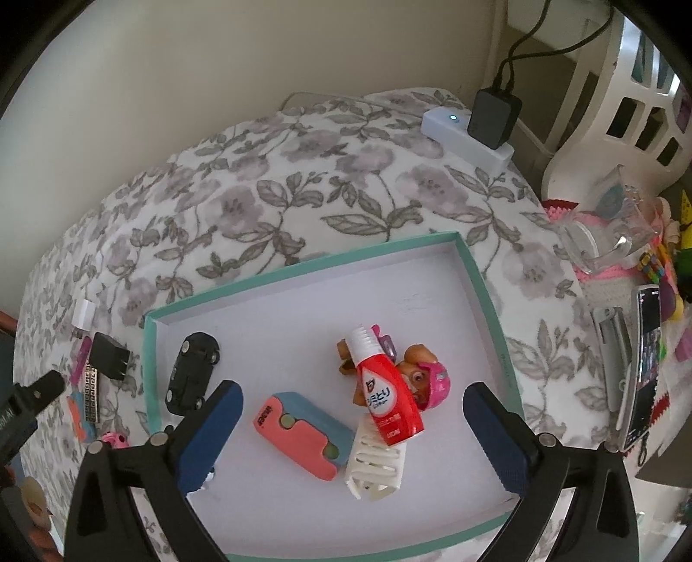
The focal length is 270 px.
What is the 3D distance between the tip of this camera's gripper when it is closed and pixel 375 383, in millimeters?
21

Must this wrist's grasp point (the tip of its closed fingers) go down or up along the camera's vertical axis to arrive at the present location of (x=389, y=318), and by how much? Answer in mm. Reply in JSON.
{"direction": "up", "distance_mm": 25}

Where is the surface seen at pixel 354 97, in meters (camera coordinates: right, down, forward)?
(0.006, -0.327, 0.328)

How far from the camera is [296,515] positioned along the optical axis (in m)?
0.161

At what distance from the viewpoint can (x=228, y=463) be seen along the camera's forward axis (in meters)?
0.180

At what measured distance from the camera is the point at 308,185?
26.6 cm

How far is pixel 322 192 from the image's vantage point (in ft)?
0.858

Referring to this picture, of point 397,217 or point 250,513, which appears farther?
point 397,217

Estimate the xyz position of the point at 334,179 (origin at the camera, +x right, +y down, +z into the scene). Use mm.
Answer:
(-18, -135, 266)

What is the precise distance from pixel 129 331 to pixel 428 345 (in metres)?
0.324

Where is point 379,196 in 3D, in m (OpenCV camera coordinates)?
(0.029, -0.110, 0.254)

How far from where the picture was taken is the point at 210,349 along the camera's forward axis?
0.200 m

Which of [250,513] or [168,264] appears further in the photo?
[168,264]

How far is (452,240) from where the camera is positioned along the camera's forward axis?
20.7cm

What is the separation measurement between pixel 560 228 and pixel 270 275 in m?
0.317

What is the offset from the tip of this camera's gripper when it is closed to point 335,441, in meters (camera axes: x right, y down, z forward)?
(-0.011, 0.056, 0.034)

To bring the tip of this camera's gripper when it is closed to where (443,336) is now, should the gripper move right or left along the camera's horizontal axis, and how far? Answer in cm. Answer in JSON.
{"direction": "right", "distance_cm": 7.2}

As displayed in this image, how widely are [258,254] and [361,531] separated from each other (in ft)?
0.865

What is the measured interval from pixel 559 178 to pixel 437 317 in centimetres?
24.9

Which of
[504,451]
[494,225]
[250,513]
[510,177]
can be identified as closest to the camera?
[504,451]

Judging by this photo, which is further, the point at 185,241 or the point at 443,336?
the point at 185,241

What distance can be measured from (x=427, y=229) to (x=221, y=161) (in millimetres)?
295

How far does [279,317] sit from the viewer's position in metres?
0.218

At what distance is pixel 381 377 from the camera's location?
0.145 meters

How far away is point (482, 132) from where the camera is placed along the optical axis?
8.81 inches

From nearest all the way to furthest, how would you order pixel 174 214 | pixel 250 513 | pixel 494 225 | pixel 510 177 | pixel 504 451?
1. pixel 504 451
2. pixel 250 513
3. pixel 494 225
4. pixel 510 177
5. pixel 174 214

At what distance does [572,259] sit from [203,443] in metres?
0.340
